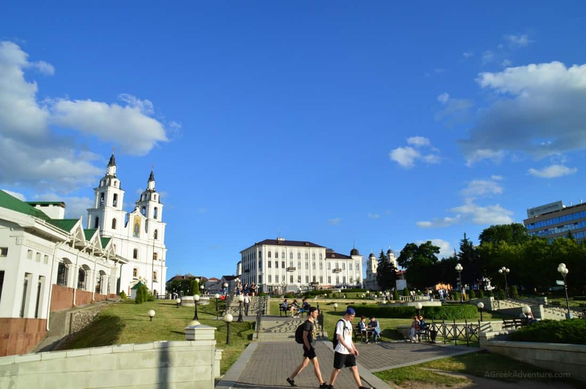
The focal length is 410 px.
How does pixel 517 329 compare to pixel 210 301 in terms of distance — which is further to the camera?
pixel 210 301

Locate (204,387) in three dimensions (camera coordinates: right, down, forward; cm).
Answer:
(-217, 472, 1010)

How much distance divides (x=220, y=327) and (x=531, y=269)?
47.0 metres

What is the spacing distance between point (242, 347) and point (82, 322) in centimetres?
1792

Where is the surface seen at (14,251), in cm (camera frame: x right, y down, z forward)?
(-1606, 332, 2383)

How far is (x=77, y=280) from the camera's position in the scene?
34.0m

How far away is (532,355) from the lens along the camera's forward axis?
12.4 meters

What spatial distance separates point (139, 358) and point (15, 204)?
22.8 metres

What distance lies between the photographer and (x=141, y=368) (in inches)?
384

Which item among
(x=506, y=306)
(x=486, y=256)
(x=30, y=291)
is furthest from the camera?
(x=486, y=256)

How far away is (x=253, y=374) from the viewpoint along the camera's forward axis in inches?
462

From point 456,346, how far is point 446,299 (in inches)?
1302

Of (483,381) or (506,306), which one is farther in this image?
(506,306)

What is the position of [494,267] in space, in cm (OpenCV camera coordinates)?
(3075, 1113, 6297)

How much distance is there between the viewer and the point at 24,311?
25.1m

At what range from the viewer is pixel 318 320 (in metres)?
23.8

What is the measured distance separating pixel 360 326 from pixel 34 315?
803 inches

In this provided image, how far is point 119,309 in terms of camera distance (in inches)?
1314

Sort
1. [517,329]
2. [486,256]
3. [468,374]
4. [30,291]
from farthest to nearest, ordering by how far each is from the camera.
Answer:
[486,256]
[30,291]
[517,329]
[468,374]

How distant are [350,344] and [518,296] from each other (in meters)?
44.3

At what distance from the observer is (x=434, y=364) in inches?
514

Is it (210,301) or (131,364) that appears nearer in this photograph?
(131,364)

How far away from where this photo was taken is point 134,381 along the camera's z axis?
9625 millimetres
